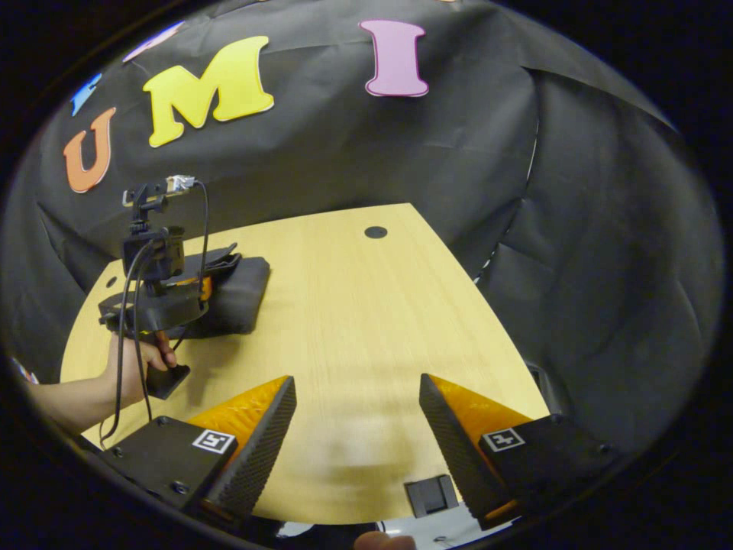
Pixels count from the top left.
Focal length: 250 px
**How far apart, point to point, are point x=528, y=244 and the jeans at x=241, y=293 in mm? Answer in a sentence.**
Measured in 3D, the distance from point x=528, y=244 to the jeans at x=241, y=293 is 846mm.

**Depth comparison between point x=159, y=323 and the jeans at x=241, y=293: which is farther? Answer in a sentence.**
Of point x=159, y=323 and the jeans at x=241, y=293, the one sitting further away is the jeans at x=241, y=293.

**Does the camera see point x=337, y=234 from a shorter distance than point x=495, y=292?**
yes

**What's the additional depth of point x=348, y=286 compared with point x=246, y=328 in mm? Answer in a sentence.**
The additional distance from the camera to point x=348, y=286, beyond point x=246, y=328, is 70mm.

